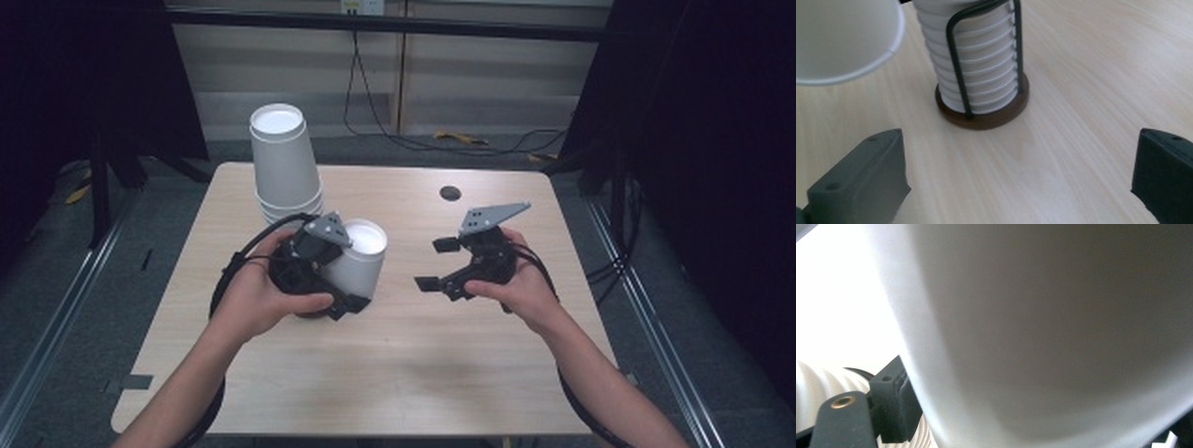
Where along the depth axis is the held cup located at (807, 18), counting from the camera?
11.9 cm or so.
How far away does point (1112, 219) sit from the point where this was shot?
23.4 cm, roughly.
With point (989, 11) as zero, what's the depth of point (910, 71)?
15.7 cm more distance.
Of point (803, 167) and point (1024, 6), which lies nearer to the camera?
Point (803, 167) is nearer the lens.
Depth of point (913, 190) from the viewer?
Point (913, 190) sits about 26.8 cm away.
